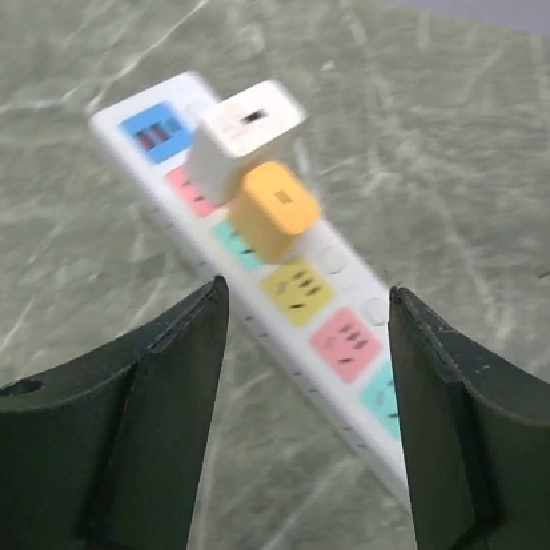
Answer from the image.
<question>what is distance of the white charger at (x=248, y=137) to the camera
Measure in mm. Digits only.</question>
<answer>268</answer>
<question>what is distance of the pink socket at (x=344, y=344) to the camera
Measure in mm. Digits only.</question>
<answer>302</answer>
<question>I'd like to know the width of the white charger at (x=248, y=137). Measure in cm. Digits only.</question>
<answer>3.9</answer>
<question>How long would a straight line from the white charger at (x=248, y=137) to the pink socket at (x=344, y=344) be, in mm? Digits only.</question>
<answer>128</answer>
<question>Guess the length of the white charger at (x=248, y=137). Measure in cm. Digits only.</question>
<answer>7.4</answer>
